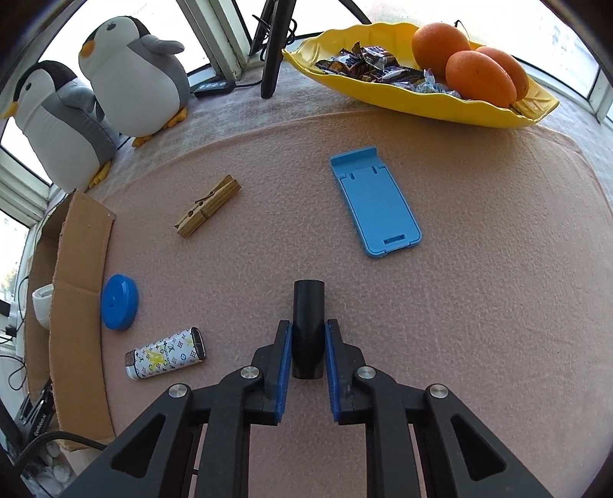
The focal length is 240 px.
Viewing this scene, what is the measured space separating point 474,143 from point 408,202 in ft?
0.332

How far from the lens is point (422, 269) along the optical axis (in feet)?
0.418

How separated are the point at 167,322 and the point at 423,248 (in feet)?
0.598

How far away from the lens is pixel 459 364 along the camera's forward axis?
106mm

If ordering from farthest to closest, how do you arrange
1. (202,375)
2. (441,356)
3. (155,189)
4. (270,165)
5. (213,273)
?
1. (155,189)
2. (270,165)
3. (213,273)
4. (202,375)
5. (441,356)

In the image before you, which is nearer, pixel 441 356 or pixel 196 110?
pixel 441 356

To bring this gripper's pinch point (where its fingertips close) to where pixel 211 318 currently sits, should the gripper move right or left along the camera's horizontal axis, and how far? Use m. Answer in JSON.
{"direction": "left", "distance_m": 0.064}

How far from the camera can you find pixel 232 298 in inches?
5.70

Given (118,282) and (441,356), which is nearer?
(441,356)

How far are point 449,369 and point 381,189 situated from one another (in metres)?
0.119

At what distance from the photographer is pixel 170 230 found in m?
0.175

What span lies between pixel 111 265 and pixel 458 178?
0.323 metres

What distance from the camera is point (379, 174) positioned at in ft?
0.484

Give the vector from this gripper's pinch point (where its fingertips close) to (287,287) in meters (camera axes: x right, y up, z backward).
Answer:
(-0.013, 0.023, -0.011)

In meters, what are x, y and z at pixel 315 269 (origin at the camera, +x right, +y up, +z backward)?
(0.005, -0.002, -0.140)

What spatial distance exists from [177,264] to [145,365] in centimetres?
8.2

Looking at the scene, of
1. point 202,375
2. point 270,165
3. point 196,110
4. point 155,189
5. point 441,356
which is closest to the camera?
point 441,356

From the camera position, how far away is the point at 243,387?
69 millimetres

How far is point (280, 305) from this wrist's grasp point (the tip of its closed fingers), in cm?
2.3

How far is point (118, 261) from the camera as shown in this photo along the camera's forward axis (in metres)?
0.181

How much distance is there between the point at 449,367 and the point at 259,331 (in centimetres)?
11.3

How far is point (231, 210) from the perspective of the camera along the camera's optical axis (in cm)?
16.6

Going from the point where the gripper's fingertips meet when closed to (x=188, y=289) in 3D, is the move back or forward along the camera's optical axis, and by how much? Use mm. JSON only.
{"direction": "forward", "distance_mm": 24}

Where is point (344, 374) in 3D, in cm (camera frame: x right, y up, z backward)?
(1.3, -3.9, -7.8)

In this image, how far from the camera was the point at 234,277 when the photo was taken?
149mm

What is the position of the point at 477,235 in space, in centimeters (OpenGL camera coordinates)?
(11.1, 2.0, -12.6)
